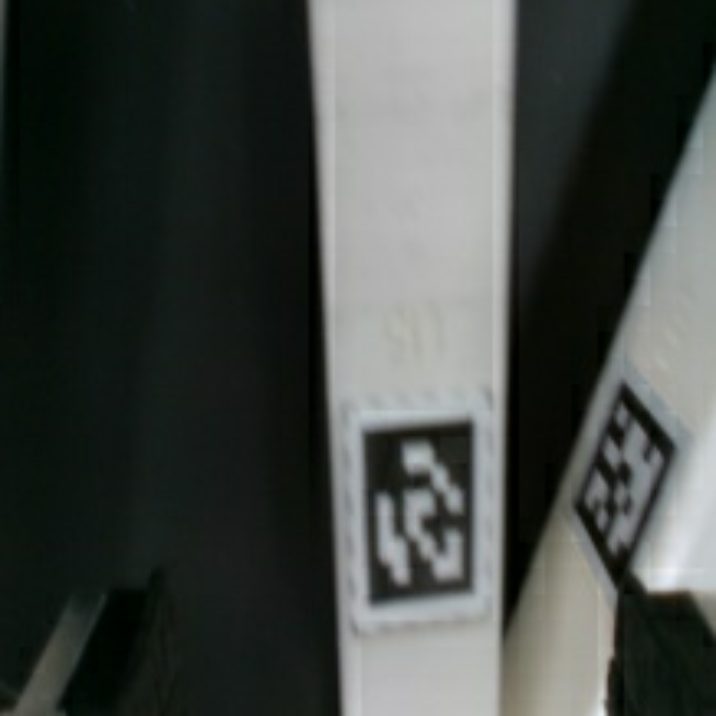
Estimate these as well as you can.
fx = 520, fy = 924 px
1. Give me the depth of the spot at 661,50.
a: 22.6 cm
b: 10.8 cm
b
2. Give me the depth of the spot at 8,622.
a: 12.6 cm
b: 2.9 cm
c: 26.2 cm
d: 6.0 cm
a
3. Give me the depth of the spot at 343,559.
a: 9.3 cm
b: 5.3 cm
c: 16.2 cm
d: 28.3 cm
a
